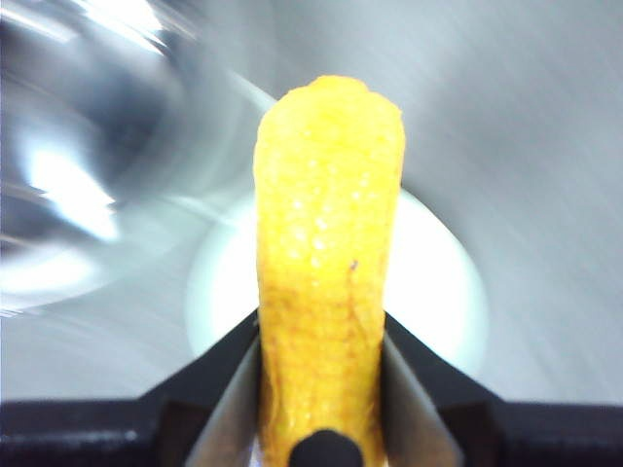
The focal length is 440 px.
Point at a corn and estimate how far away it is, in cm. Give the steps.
Position in the image: (326, 252)
Edge pixels: (312, 434), (334, 76)
Size in pixels = √((334 − 312)² + (434 − 76)²) = 359 px
Actual size ≈ 8.4 cm
Distance from the camera = focal length × actual size ÷ size in pixels = 440 × 8.4 ÷ 359 = 10.3 cm
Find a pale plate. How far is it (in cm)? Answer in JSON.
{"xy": [444, 282], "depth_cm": 34.5}
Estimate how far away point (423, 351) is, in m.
0.10
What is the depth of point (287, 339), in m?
0.10
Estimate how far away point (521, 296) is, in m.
0.36
